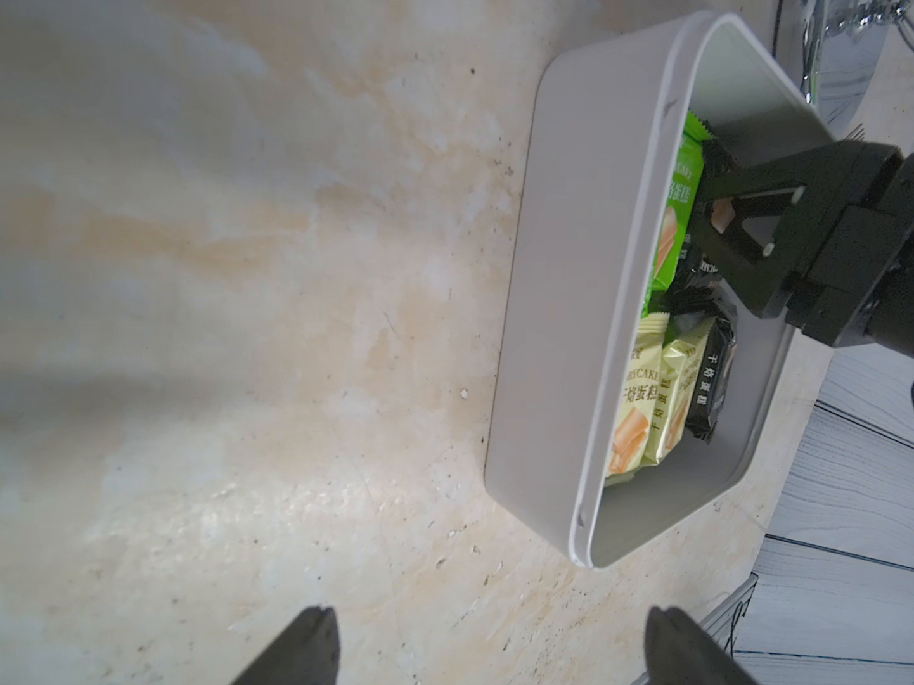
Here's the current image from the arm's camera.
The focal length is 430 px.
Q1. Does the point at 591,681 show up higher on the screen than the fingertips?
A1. No.

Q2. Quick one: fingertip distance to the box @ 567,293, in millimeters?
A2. 99 mm.

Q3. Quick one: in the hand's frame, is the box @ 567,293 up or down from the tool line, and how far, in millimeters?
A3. 43 mm up.

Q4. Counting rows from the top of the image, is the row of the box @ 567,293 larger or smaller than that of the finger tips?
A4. Smaller.

